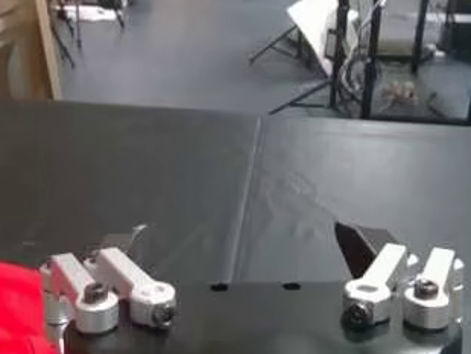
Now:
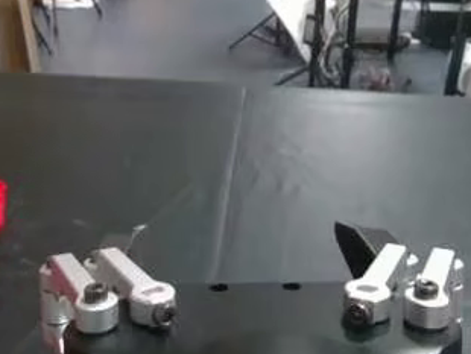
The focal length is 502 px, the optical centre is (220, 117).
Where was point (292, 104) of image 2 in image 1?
[307, 135]
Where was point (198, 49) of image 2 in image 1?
[219, 61]
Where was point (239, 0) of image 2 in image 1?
[260, 12]
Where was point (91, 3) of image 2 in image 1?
[114, 15]
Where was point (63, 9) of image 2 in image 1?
[86, 22]
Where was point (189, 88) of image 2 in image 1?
[203, 118]
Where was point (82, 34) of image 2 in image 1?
[105, 46]
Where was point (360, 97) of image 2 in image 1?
[376, 127]
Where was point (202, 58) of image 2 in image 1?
[223, 71]
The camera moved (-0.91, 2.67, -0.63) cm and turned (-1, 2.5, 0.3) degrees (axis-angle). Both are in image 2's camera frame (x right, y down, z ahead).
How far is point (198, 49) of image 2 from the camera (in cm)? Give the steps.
In image 1: (219, 61)
Lens distortion: small
Without the rotation = (219, 61) rotated by (1, -2.5, -0.3) degrees = (197, 52)
Shift in y = 52 - 49 = 3 px, too small to triangulate
Estimated depth ≈ 347.8 cm
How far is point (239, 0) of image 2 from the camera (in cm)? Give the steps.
In image 1: (260, 12)
Lens distortion: small
Without the rotation = (260, 12) rotated by (1, -2.5, -0.3) degrees = (238, 3)
Shift in y = 3 - 0 = 3 px, too small to triangulate
Estimated depth ≈ 492.2 cm
